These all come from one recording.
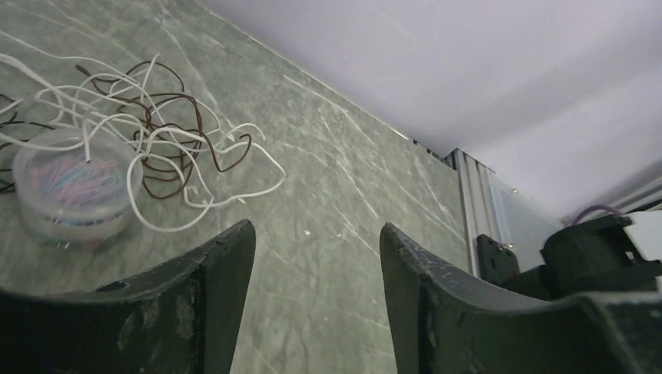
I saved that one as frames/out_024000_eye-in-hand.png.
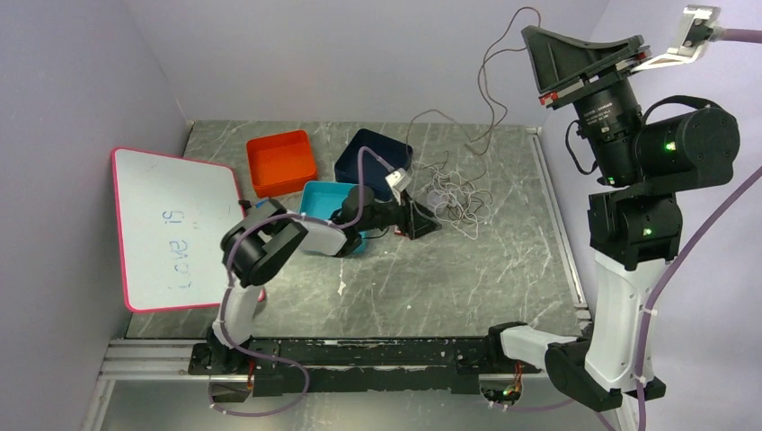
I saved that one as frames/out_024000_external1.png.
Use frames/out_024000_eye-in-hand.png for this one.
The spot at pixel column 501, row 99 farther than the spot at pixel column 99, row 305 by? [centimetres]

about 46.8 centimeters

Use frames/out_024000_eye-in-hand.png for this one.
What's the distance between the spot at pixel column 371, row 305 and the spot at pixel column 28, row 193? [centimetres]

about 25.5 centimeters

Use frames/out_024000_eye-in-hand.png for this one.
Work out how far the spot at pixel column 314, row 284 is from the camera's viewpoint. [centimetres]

about 28.5 centimeters

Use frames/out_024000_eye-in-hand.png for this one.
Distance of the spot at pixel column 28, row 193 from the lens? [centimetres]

about 17.5 centimeters

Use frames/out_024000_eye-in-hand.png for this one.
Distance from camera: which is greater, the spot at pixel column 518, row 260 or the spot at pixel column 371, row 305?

the spot at pixel column 518, row 260

